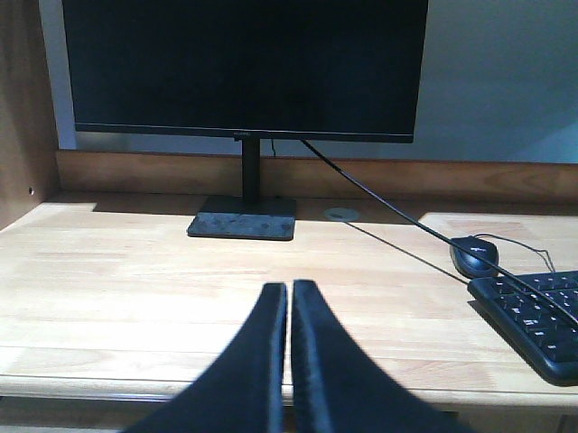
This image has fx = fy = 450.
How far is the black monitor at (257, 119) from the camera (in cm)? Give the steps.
Actual size: about 52.9 cm
Edge pixels: (73, 119), (414, 119)
Size in the image = 414 - 73 = 341 px
Distance = focal length * actual size / size in the image = 450 * 52.9 / 341 = 69.8 cm
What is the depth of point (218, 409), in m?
0.06
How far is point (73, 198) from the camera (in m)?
0.86
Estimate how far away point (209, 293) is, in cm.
56.6
